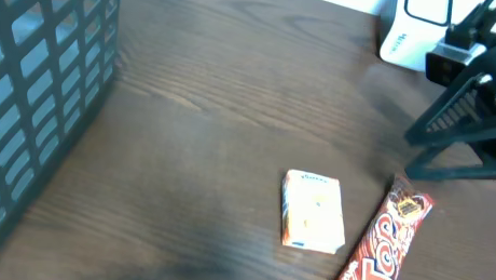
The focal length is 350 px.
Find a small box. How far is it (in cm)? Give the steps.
Position in the image: (312, 201)
Edge pixels: (313, 174), (313, 250)
Size in the image = 250 - 174 = 76 px
Physical size: about 7.3 cm
Depth = focal length * physical size / size in the image = 350 * 7.3 / 76 = 33.6 cm
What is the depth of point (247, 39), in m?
0.483
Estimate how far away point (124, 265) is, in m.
0.288
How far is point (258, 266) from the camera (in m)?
0.311
